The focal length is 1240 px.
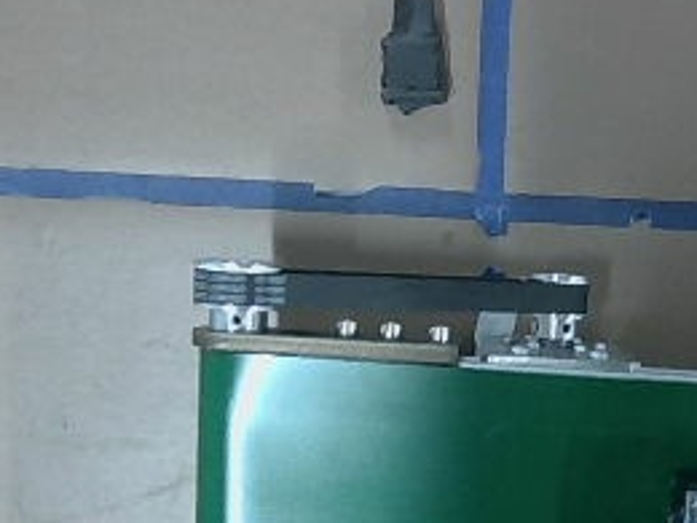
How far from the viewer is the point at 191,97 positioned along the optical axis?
449 mm

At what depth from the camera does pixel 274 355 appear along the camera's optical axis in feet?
1.236

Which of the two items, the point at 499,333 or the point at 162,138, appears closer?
the point at 499,333

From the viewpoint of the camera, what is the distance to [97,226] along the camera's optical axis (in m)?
0.456

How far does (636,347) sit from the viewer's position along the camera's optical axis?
43.6cm

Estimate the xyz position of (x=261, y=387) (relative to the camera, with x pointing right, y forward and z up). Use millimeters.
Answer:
(-26, 378, -38)

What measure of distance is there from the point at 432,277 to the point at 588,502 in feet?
0.287

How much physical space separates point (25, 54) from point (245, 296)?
137mm

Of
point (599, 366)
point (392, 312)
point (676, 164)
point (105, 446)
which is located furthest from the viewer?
point (105, 446)

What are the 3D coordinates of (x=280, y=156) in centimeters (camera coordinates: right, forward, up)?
(-2.3, 44.7, 3.6)

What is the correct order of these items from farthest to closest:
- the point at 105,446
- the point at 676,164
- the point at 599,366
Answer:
the point at 105,446, the point at 676,164, the point at 599,366

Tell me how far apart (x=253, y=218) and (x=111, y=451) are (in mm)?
100

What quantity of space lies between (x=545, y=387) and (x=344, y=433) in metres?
0.062

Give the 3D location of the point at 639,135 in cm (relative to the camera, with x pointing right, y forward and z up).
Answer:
(10.1, 43.2, 4.4)

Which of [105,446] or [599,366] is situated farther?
[105,446]

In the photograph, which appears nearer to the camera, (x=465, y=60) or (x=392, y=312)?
(x=392, y=312)

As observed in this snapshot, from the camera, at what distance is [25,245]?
18.07 inches

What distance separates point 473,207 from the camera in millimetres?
440

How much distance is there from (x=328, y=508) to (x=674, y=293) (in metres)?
0.148

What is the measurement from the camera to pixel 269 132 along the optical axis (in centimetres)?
44.7

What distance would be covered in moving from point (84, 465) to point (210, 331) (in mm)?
106

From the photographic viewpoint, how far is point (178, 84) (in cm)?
45.0

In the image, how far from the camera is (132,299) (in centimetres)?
45.6
